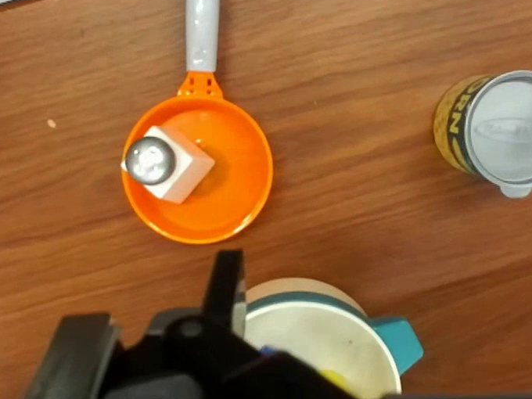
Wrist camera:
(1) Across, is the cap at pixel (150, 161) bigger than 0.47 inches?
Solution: yes
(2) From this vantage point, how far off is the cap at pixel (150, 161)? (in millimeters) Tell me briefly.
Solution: Measured from the camera, the cap at pixel (150, 161) is 292 millimeters away.
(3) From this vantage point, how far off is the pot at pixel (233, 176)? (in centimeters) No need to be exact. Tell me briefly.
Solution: From where the picture was taken, the pot at pixel (233, 176) is about 37 centimeters away.
